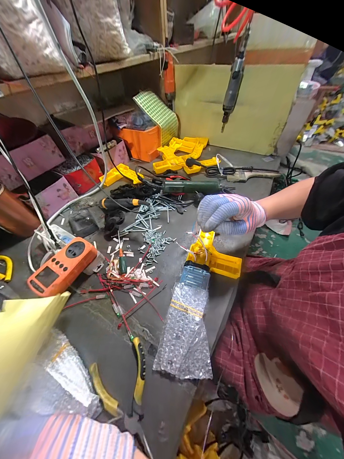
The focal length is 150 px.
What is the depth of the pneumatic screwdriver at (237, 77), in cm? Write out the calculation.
Edges: (248, 24), (223, 130)
True span across the view ~ 39.7 cm
Span in pixels = sqrt((248 - 223)**2 + (130 - 24)**2) = 109 px
Distance from the camera = focal length * true span / span in pixels = 150 * 39.7 / 109 = 54.6 cm
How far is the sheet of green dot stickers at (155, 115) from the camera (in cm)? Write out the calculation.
Edges: (139, 92), (169, 143)
True span across the view ~ 26.1 cm
Span in pixels = sqrt((169 - 139)**2 + (143 - 92)**2) = 59 px
Distance from the camera = focal length * true span / span in pixels = 150 * 26.1 / 59 = 66.4 cm
